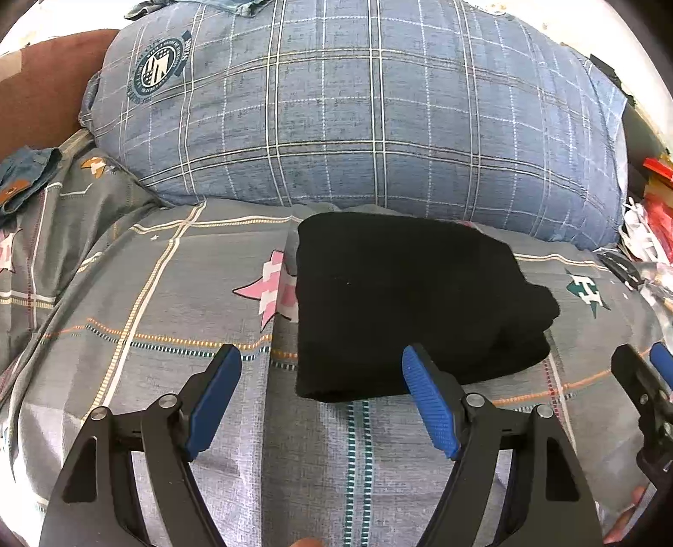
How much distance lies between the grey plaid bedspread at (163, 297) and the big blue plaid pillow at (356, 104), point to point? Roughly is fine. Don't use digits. thirty-five centimetres
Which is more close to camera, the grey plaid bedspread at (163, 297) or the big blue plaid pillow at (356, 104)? the grey plaid bedspread
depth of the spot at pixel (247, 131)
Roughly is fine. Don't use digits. thirty-four centimetres
